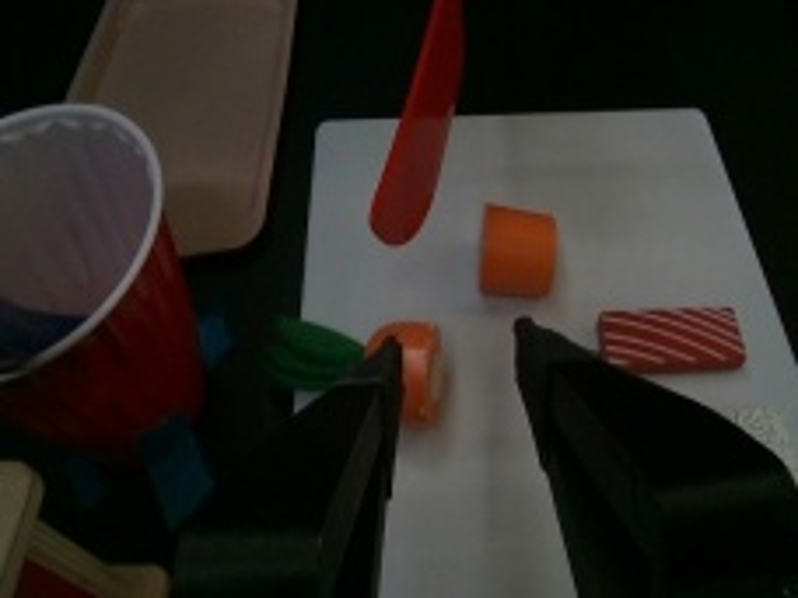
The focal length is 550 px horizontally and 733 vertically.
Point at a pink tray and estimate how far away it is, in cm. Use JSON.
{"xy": [197, 82], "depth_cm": 40.6}
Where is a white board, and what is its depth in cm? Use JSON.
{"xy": [649, 201], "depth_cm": 35.9}
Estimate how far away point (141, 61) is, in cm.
41.7
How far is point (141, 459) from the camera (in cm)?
26.4
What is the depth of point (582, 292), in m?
0.326
